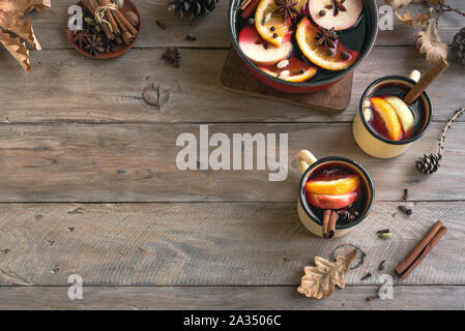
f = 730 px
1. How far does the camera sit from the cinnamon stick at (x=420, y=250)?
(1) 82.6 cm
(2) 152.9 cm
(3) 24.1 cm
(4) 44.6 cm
1
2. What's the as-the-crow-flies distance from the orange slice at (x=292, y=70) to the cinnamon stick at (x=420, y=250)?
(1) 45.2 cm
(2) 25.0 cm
2
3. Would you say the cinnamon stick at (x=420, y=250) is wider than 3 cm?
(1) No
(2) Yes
1
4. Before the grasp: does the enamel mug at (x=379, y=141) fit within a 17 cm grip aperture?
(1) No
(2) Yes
2
